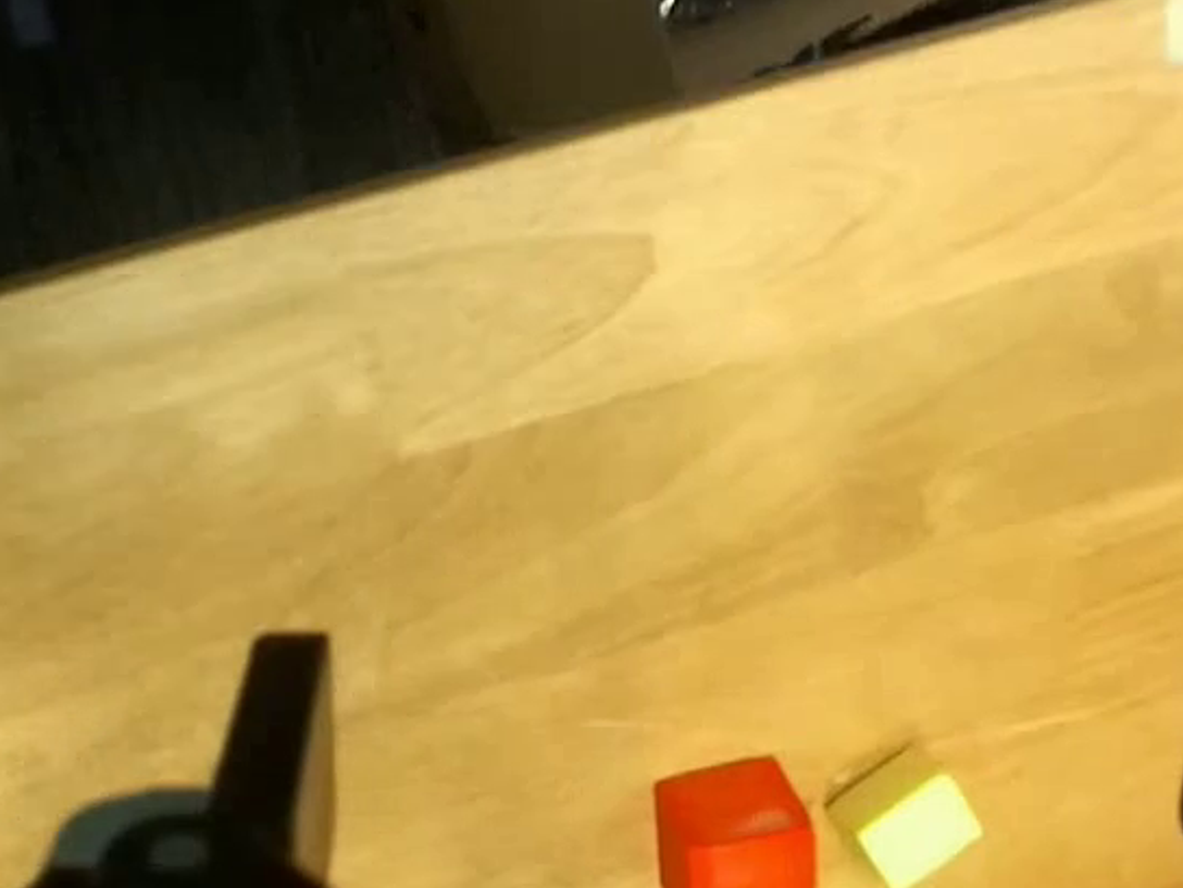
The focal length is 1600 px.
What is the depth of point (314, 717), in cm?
13.6
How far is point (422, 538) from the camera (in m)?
0.443
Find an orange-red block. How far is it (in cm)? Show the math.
Location: (731, 812)
Opposite edges: (657, 850), (811, 820)
Span in the image = √((811 − 657)² + (850 − 820)²) = 157 px
Real span ≈ 4.7 cm
Depth = focal length × real span / span in the image = 1600 × 4.7 / 157 = 47.9 cm
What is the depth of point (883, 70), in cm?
43.0
